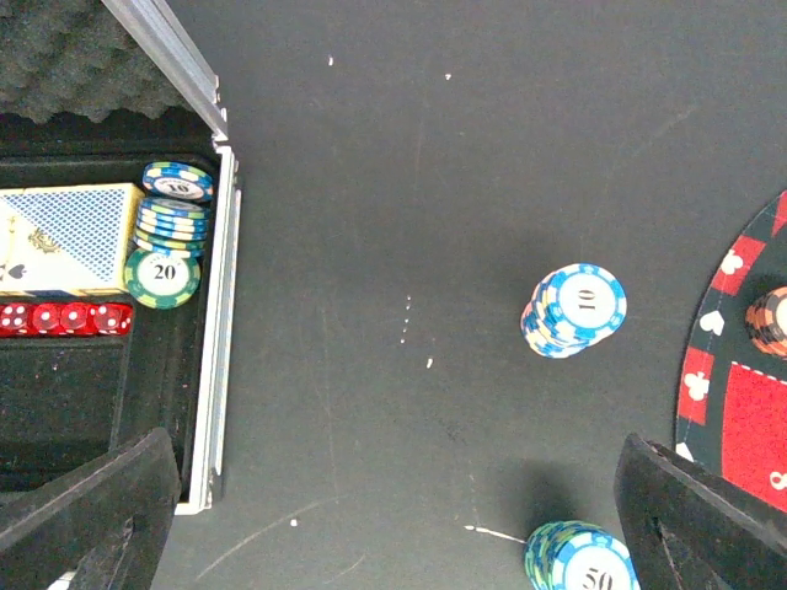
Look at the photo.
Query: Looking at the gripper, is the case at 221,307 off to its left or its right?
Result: left
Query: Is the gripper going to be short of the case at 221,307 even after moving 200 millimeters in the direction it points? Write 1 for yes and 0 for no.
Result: 0
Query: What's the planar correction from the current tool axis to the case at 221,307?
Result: left by 100 millimeters, down by 51 millimeters
